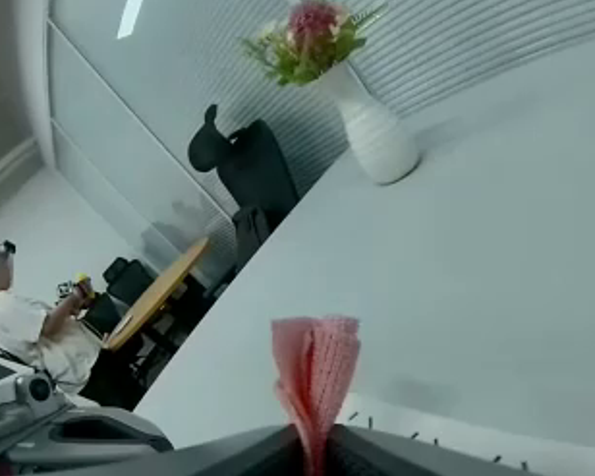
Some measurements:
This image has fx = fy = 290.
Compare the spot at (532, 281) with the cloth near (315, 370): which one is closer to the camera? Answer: the cloth near (315, 370)
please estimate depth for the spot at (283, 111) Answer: 108 cm
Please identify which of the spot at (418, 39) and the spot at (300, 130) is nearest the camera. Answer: the spot at (418, 39)
